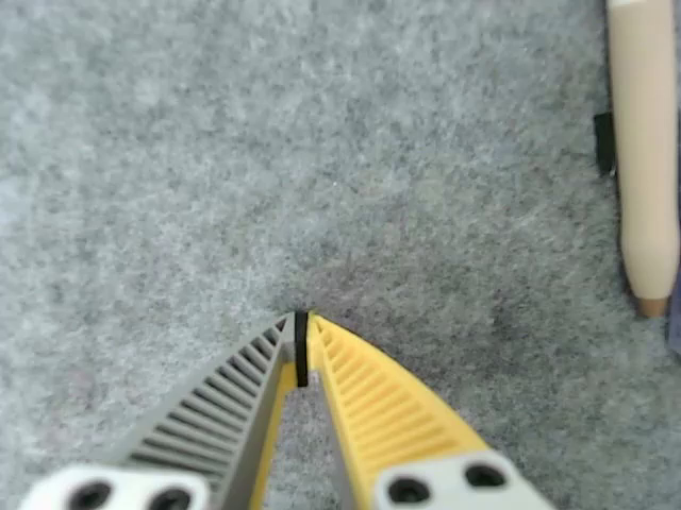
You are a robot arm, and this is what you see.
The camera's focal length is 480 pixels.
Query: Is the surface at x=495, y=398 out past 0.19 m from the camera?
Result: Nope.
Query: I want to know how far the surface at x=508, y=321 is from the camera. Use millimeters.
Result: 111
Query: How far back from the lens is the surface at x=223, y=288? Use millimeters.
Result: 105
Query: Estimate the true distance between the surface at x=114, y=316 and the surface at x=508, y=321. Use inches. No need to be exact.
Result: 3
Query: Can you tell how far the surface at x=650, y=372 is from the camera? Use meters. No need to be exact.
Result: 0.12
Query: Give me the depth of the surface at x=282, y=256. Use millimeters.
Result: 103
